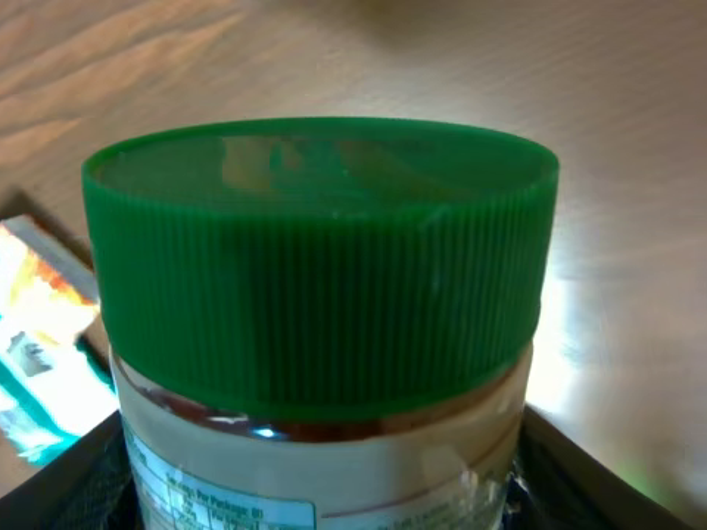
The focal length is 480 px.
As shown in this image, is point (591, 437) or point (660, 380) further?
point (591, 437)

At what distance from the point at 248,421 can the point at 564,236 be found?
21.0 cm

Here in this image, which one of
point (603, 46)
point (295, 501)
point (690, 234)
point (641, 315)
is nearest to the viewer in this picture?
point (295, 501)

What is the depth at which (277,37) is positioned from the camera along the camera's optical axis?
0.675 ft

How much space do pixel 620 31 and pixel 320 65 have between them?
11.8 cm

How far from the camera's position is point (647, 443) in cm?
28.4

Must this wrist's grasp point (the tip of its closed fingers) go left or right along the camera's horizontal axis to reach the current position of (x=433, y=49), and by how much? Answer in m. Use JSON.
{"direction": "right", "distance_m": 0.041}

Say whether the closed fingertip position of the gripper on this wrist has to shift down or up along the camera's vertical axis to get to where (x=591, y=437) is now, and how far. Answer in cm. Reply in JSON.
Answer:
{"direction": "down", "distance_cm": 6.6}

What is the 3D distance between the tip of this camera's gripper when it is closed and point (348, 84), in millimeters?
164

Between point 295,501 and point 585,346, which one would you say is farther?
point 585,346

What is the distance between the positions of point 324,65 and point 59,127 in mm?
149

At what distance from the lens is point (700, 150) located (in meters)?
0.205

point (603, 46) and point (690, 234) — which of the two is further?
point (690, 234)

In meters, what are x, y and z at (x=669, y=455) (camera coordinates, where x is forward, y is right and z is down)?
(0.285, 0.178, 0.108)

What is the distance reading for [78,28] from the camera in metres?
0.215

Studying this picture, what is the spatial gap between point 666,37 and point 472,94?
7.1 cm

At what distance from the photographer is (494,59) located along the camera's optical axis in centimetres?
19.9

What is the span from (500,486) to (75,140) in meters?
0.261

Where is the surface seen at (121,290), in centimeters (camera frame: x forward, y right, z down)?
(5.8, -2.9, 0.3)

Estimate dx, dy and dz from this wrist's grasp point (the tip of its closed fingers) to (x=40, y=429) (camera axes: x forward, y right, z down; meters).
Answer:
(0.256, -0.235, 0.094)

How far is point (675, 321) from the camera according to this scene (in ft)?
0.800

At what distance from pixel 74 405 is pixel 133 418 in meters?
0.330

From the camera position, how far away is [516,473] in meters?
0.092

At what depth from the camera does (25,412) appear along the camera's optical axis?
1.119ft

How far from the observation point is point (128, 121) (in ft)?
0.771

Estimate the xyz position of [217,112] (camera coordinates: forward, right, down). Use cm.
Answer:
(22.6, -6.6, -7.4)

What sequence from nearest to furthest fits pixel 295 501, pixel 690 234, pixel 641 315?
pixel 295 501, pixel 690 234, pixel 641 315
